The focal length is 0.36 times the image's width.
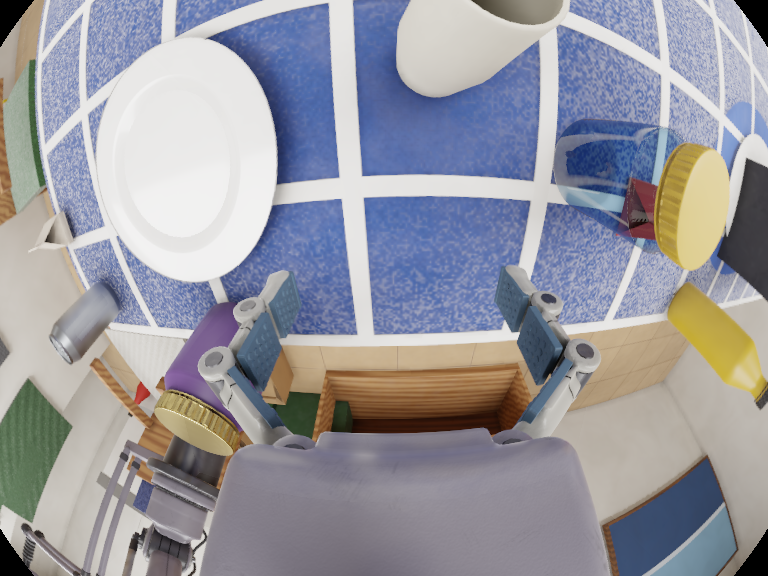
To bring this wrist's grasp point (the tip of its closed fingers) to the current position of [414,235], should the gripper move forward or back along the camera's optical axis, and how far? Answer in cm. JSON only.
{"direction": "forward", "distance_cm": 7.0}

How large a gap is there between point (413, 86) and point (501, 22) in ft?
0.379

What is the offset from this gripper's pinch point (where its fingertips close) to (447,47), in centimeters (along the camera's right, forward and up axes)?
(1.3, -7.8, 7.6)

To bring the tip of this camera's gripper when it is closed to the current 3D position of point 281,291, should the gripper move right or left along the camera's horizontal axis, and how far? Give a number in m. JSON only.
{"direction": "left", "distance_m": 0.055}

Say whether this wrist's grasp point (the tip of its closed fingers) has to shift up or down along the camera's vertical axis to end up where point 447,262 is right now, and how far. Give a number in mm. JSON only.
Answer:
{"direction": "up", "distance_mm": 20}

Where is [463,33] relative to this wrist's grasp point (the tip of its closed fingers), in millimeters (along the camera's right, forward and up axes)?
(15, -90, 69)

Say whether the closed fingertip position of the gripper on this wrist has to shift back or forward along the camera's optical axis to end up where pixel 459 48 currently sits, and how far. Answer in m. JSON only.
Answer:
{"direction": "back", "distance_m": 0.080}

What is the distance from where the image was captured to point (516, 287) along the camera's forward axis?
0.114 metres

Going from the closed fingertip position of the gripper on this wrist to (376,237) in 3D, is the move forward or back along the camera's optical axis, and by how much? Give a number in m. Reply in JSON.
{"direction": "forward", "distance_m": 0.071}

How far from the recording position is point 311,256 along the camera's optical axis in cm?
22.1

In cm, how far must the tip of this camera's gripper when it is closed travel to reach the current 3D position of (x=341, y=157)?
10.3

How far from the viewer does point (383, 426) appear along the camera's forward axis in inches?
63.48

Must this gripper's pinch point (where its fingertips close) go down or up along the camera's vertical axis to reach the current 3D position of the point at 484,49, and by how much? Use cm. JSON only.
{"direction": "up", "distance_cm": 6.9}

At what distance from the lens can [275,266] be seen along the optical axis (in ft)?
0.744

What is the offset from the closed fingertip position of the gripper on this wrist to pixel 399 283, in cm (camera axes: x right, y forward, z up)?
(0.6, 9.5, 0.2)

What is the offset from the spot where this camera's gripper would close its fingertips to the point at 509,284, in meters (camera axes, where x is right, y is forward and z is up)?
(0.053, -0.018, 0.000)

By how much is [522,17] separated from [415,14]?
4.1cm

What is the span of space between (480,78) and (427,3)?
0.049 m

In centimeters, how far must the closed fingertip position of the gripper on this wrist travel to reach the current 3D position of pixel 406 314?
11.7

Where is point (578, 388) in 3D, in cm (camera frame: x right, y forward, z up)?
(6.8, 7.5, -3.5)
